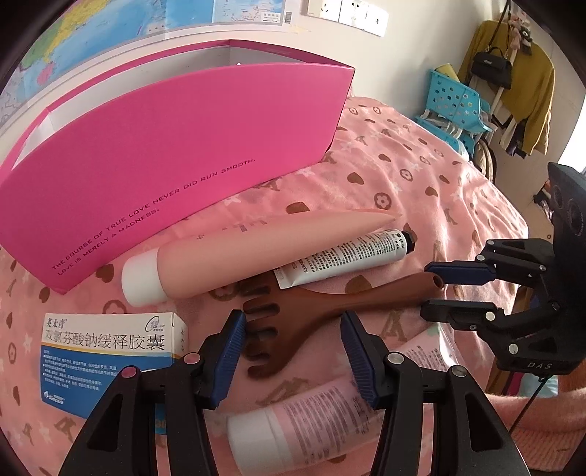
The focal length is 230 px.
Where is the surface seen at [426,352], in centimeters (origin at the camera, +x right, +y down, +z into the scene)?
(7.4, 5.3, 10.2)

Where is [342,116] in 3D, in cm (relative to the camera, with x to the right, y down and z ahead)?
(7.7, -22.0, 29.7)

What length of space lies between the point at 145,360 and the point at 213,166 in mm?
127

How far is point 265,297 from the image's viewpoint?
0.123m

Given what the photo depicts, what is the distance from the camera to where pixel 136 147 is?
90 mm

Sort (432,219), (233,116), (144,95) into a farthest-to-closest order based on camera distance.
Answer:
1. (432,219)
2. (233,116)
3. (144,95)

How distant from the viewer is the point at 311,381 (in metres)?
0.109

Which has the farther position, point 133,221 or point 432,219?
point 432,219

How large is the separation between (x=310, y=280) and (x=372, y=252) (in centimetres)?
4.5

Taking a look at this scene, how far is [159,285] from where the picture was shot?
93mm

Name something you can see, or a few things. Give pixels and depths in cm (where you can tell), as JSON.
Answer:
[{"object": "brown wooden claw-shaped massager", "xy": [330, 304], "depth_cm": 12.4}, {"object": "peach tube", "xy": [256, 252], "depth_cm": 11.0}, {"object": "pink tube", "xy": [315, 414], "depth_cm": 7.6}, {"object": "black cap", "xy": [410, 242], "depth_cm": 14.7}, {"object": "open magenta box", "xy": [165, 153], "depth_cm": 10.7}, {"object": "medicine box", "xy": [106, 352]}]

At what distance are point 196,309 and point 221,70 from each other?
13.8 centimetres

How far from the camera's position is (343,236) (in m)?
0.124

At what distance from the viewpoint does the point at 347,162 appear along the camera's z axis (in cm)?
22.4

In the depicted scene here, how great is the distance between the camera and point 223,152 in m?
0.136

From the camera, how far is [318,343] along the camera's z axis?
12.1 cm

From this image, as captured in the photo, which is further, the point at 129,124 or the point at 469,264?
the point at 469,264

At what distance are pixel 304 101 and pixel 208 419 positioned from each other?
21.5cm
